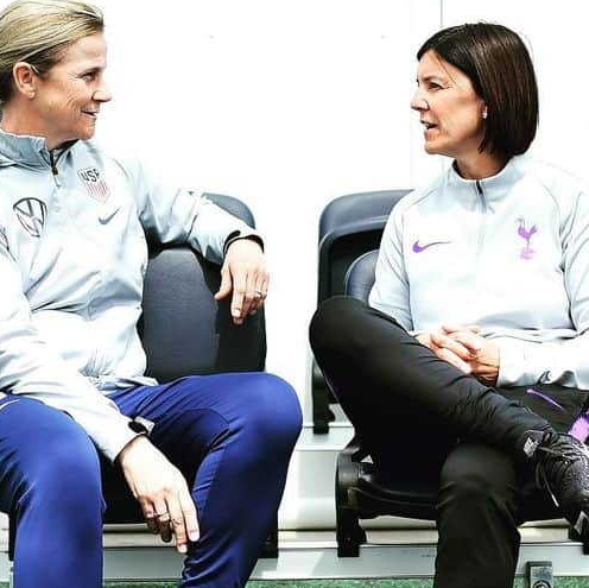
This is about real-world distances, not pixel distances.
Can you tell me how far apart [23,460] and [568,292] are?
0.97 meters

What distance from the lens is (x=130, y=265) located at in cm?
227

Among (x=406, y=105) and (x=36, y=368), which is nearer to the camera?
(x=36, y=368)

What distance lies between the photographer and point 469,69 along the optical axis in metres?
2.29

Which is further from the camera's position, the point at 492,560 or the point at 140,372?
the point at 140,372

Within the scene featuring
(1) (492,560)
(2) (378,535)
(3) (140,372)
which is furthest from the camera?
(2) (378,535)

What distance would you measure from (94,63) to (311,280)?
1897 mm

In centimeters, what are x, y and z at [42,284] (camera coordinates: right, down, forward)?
(-41, -2, 219)

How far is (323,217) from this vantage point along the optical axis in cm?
345

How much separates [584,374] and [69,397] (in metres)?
0.82

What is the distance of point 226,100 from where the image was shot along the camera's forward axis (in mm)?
4009

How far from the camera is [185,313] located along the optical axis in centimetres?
236

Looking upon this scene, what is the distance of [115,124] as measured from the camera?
157 inches

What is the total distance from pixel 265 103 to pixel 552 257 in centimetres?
188

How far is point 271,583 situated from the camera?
3146 millimetres

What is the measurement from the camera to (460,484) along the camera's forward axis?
1.95m

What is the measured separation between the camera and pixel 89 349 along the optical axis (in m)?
2.19

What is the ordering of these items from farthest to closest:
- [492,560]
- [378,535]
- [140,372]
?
[378,535]
[140,372]
[492,560]

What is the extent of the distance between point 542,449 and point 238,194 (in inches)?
86.2

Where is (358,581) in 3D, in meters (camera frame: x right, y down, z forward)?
(0.15, 0.68, 3.20)

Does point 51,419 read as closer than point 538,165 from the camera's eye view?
Yes

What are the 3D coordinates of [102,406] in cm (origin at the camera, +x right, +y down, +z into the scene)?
(-29, 17, 200)

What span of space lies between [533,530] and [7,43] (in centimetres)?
207
